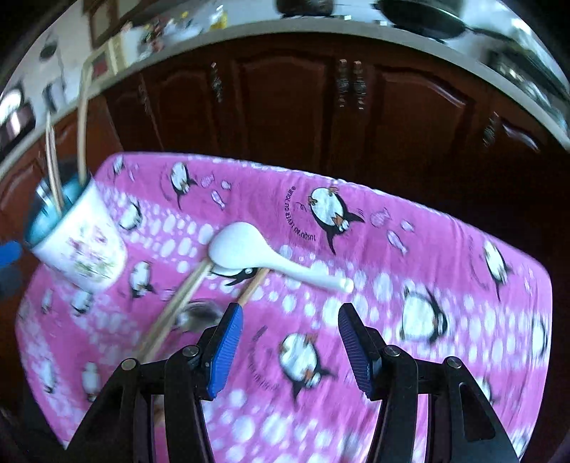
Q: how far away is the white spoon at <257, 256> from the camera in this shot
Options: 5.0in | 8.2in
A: 8.2in
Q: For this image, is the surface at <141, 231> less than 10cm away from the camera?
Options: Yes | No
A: No
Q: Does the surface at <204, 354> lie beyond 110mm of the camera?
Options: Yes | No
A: No
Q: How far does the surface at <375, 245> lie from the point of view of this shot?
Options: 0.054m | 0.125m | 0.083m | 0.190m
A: 0.190m
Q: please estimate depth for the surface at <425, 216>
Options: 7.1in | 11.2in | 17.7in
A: 7.1in
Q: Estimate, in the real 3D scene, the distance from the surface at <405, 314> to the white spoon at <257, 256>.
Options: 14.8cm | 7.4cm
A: 14.8cm
